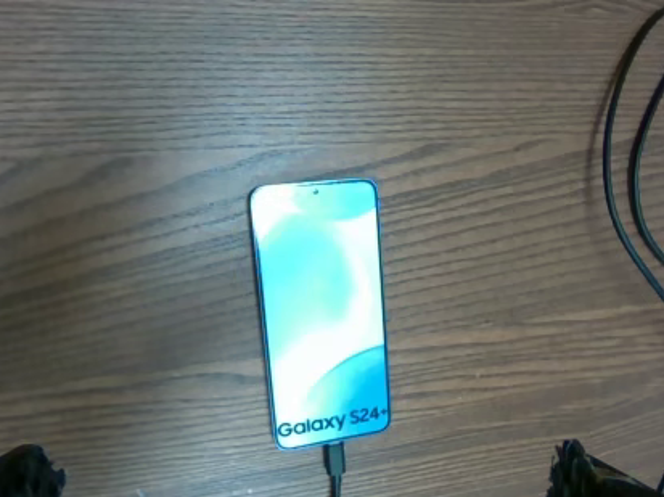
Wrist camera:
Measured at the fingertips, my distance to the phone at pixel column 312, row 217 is 218 millimetres.
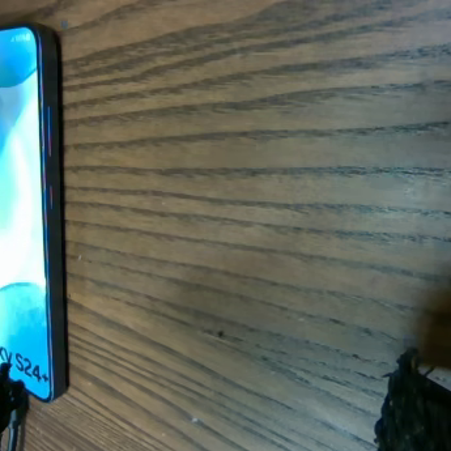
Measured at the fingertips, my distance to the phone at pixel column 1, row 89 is 140 millimetres.
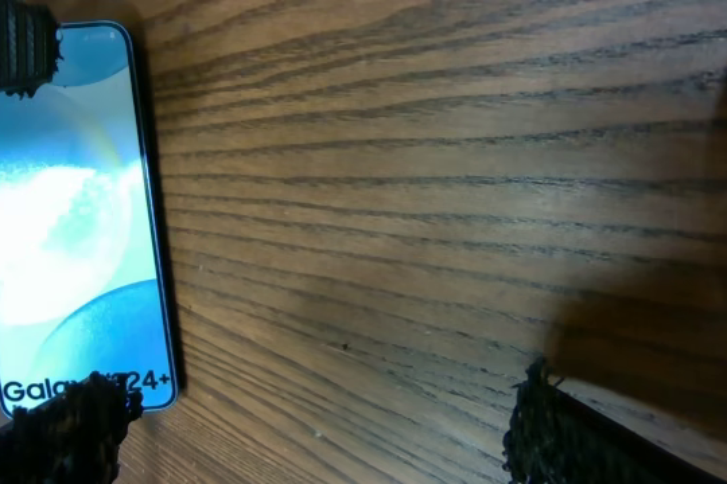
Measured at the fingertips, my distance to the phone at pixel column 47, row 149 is 147 millimetres.
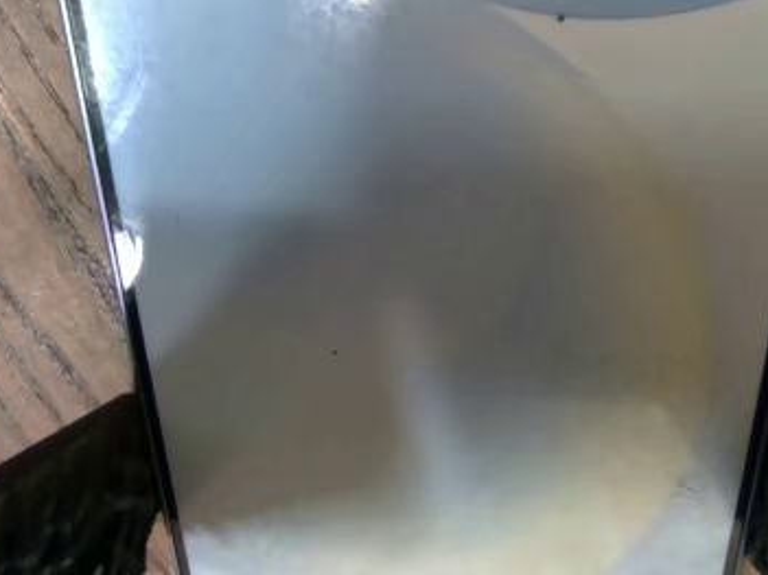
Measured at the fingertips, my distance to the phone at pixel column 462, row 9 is 57 millimetres.
